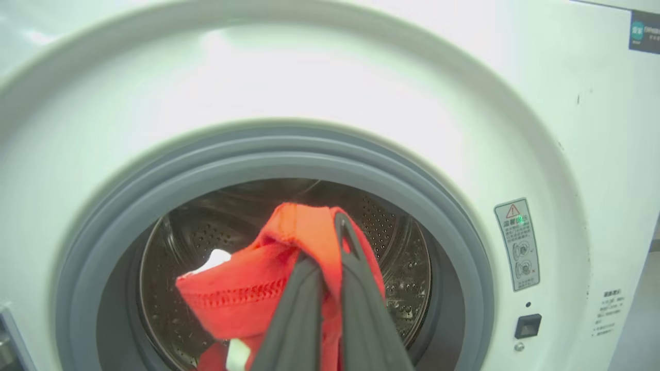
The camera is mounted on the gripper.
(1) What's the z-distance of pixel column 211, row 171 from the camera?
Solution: 14.3 cm
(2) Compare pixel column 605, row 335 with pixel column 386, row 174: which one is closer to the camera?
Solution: Pixel column 386, row 174
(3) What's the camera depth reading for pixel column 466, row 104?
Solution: 15.1 cm
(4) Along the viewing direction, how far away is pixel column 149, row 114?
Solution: 13.5 cm
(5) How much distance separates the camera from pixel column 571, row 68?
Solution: 13.2 cm
